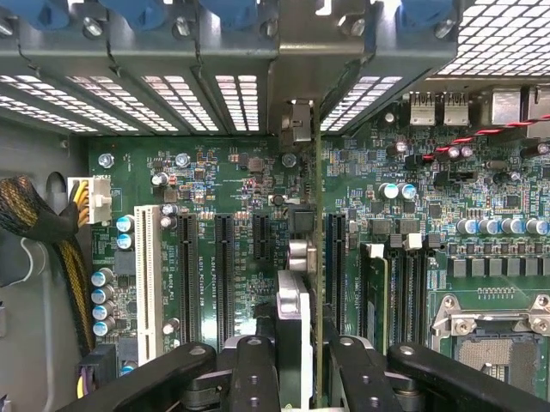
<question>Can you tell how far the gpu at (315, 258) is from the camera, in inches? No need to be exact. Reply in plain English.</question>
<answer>It's about 5 inches away.</answer>
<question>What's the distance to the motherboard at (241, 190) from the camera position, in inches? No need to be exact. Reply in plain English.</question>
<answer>About 7 inches from the camera.</answer>
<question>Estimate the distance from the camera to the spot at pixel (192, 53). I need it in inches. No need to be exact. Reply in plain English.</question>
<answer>I'd say 3 inches.</answer>
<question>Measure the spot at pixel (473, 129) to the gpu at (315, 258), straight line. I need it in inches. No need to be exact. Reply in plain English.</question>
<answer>Approximately 5 inches.</answer>
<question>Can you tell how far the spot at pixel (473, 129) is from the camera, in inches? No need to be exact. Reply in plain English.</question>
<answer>7 inches from the camera.</answer>
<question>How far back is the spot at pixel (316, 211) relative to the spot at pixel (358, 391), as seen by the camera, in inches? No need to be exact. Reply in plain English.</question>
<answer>Roughly 2 inches.</answer>
